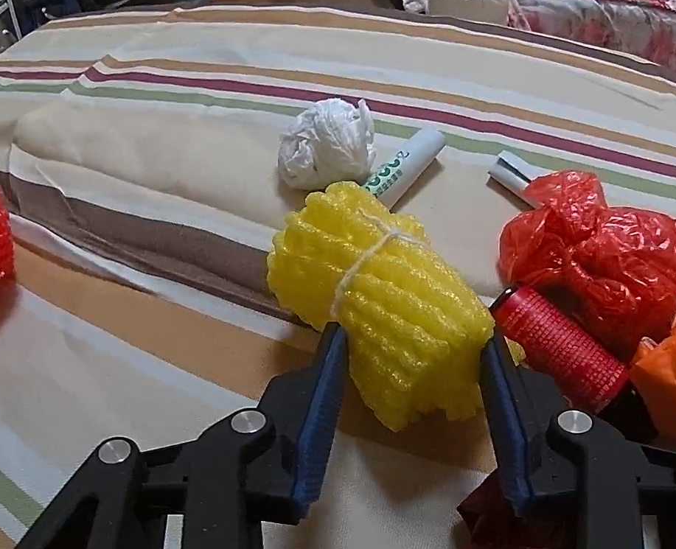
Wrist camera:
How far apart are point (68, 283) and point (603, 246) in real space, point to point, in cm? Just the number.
21.7
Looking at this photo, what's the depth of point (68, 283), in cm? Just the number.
18.2
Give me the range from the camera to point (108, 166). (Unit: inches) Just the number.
9.0
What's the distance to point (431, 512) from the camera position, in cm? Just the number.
12.4
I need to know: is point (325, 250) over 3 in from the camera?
yes
